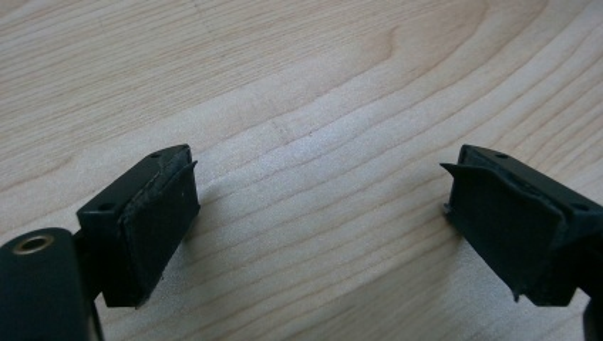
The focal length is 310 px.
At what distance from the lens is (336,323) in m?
0.086

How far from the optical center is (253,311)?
8.7cm

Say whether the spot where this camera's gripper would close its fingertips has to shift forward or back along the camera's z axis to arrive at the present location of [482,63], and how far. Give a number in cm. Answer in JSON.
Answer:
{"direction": "forward", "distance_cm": 1.8}

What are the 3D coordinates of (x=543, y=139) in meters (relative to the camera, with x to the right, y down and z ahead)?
(0.088, -0.011, 0.111)

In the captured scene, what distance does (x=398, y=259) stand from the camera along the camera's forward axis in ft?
0.307

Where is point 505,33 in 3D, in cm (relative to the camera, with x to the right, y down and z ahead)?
(8.8, -5.9, 13.2)

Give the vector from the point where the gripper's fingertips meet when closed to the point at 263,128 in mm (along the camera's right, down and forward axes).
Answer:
(-18, -11, 4)

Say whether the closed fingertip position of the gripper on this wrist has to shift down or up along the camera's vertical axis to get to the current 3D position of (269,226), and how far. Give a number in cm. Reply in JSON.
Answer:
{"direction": "down", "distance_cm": 2.2}

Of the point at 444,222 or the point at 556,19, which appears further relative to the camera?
the point at 556,19

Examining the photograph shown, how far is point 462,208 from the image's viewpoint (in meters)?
0.085

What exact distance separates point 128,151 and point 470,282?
0.390 ft

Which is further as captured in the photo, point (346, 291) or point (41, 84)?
point (41, 84)

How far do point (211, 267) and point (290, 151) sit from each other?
46 mm

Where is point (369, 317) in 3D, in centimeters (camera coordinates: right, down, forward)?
(1.9, 4.2, 8.7)

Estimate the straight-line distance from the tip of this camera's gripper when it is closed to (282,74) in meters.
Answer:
0.039

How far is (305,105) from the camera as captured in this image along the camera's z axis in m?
0.116

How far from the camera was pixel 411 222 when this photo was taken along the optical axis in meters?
0.098

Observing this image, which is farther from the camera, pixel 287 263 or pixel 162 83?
pixel 162 83

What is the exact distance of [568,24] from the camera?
0.134 metres

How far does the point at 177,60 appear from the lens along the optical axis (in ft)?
0.410

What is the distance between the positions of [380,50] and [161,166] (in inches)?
3.87

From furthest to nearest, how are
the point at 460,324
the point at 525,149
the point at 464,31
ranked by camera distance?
the point at 464,31 → the point at 525,149 → the point at 460,324

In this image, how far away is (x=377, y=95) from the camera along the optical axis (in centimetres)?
11.8

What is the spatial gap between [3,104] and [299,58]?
114 millimetres

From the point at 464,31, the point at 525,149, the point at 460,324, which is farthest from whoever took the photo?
the point at 464,31

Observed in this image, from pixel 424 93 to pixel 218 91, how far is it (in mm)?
80

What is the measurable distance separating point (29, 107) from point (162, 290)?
0.090 metres
